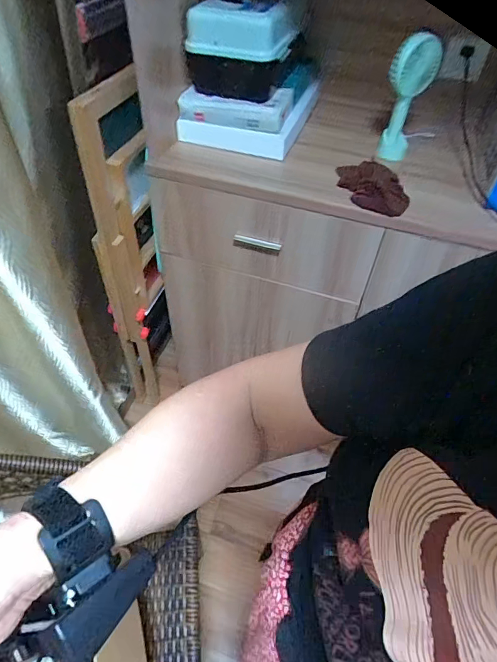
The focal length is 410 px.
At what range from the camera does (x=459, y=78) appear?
2.949 feet

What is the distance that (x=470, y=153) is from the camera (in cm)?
85.7

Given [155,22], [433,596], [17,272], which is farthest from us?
[155,22]

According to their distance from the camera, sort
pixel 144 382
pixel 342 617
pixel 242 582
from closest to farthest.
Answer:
pixel 342 617
pixel 242 582
pixel 144 382

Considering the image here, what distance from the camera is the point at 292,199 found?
30.52 inches

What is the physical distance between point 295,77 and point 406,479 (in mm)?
908

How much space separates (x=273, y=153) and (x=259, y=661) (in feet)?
2.734

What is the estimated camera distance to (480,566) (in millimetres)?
207

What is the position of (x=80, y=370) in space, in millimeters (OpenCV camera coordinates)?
(-371, 88, 917)

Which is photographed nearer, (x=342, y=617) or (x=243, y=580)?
(x=342, y=617)

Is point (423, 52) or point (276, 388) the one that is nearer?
point (276, 388)

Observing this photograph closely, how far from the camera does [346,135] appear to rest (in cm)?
92.5

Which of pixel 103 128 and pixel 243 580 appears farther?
pixel 243 580

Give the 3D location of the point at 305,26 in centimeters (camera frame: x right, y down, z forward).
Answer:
(10.1, -54.3, 73.9)

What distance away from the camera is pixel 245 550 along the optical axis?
1.144m

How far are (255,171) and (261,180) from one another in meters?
0.042

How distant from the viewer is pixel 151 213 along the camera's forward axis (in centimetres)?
93.3

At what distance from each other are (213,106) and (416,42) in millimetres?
388

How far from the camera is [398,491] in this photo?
0.819ft

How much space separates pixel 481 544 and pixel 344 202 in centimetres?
65.2

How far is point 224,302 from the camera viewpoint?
3.385 ft

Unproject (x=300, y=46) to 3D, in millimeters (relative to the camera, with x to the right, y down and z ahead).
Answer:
(101, -559, 813)

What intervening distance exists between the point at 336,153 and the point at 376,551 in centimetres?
81.5
